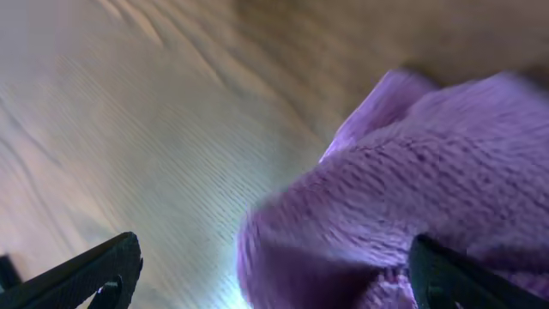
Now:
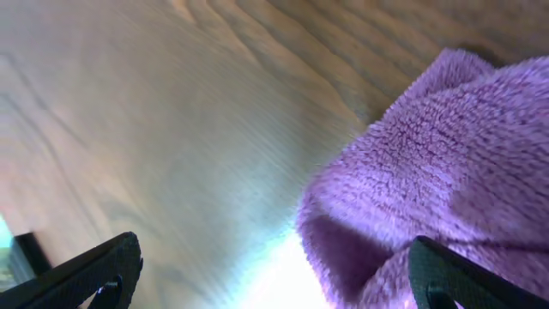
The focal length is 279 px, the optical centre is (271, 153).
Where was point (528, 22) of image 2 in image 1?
[460, 45]
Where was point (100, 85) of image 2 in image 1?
[72, 104]
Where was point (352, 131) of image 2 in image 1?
[311, 148]
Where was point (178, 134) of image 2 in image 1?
[149, 152]
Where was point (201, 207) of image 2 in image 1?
[172, 224]
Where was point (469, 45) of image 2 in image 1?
[413, 64]
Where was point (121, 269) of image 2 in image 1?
on the gripper
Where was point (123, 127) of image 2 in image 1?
[95, 146]
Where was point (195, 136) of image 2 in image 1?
[164, 154]
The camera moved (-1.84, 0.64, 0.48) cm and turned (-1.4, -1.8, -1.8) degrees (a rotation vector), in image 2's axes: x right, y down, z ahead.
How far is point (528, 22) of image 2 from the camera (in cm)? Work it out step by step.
Match in image 1: (460, 45)
Lens distortion: small
With the camera's turn undone = (460, 45) rotated by (1.4, 1.8, 1.8) degrees = (479, 41)
Disparity in x = 479 - 528 = -49 px
Pixels from centre = 479 - 271 = 208 px
Depth = (focal length * move right - pixels from centre * move ahead) / disparity = (279 * (-1.84) - 208 * 0.48) / (-49) = (-513.36 - 99.84) / (-49) = -613.2 / (-49) = 12.5 cm
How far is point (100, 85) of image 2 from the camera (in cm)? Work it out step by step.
Match in image 1: (72, 104)
Lens distortion: small
With the camera's turn undone = (72, 104) rotated by (1.4, 1.8, 1.8) degrees = (86, 92)
Disparity in x = 86 - 100 = -14 px
Pixels from centre = 86 - 271 = -185 px
Depth = (focal length * move right - pixels from centre * move ahead) / disparity = (279 * (-1.84) - (-185) * 0.48) / (-14) = (-513.36 - (-88.8)) / (-14) = -424.56 / (-14) = 30.3 cm
